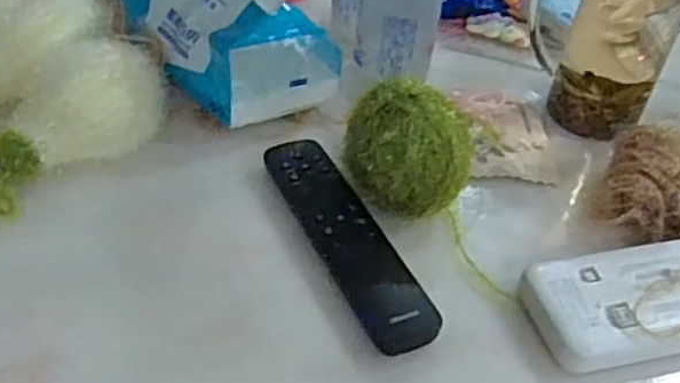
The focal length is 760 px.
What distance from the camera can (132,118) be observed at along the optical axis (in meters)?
0.487

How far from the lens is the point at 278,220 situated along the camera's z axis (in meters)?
0.460

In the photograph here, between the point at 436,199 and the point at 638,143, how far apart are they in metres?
0.151

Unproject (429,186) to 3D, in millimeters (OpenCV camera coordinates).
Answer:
(52, -3, 440)

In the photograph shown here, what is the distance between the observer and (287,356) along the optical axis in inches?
15.41

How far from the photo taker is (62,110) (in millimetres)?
464

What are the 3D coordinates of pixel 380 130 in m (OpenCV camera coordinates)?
(0.024, -0.035, 0.439)

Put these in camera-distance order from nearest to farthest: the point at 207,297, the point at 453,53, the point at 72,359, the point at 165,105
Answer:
the point at 72,359, the point at 207,297, the point at 165,105, the point at 453,53

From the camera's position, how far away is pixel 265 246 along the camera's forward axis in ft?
1.462

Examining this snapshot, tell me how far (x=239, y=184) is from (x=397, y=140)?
11.0 cm

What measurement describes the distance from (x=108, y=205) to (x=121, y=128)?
0.175 ft

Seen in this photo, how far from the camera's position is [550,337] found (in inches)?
16.14

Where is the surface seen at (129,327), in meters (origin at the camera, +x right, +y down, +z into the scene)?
(-0.110, 0.072, 0.397)

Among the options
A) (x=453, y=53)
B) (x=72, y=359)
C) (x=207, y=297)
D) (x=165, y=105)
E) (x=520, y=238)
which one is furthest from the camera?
(x=453, y=53)

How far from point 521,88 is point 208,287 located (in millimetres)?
319

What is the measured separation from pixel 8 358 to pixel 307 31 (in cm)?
27.4

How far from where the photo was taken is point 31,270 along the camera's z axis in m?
0.416

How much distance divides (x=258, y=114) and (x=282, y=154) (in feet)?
0.119

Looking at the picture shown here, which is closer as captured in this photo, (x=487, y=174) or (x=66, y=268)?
(x=66, y=268)

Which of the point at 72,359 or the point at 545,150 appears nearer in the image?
the point at 72,359

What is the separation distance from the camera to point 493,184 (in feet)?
1.662

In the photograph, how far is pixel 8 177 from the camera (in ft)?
1.460

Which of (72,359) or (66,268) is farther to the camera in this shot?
(66,268)
